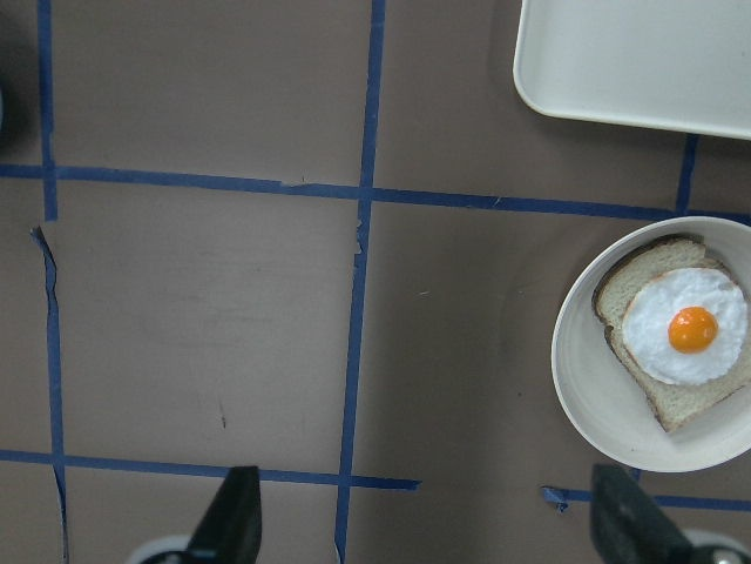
If the gripper moved right, as seen from its wrist camera, would that carry it toward the bread at (676, 404)? Answer in JSON.
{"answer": "yes"}
Say the plate at (603, 402) is blown leftward. Does it drift toward the edge or the middle of the image? Answer in JSON.
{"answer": "the middle"}
